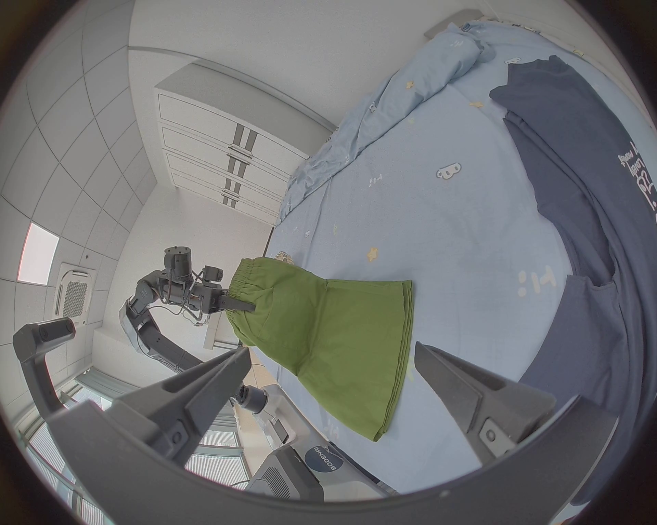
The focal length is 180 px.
i need the depth for the surface at (231, 218)
Use metres. A rough figure will do.
Answer: 3.3
Camera-to-surface at (204, 218) range (metres)? A rough figure will do.
Answer: 3.1
what depth is the surface at (332, 259) at
Use metres. A rough figure will do.
Answer: 0.5
What is the distance between the camera and the surface at (254, 176) (metres)? A rough figure will do.
Answer: 1.7
I'd like to know the distance between the surface at (204, 218) and the surface at (323, 176). Use metres. A rough figure will do.
Answer: 3.3
Which lies at the greater depth: the surface at (323, 176) or the surface at (234, 163)?
Answer: surface at (234, 163)
What's the distance between the surface at (331, 225) and the surface at (231, 218) (metres)? A rough figure will do.
Answer: 3.4
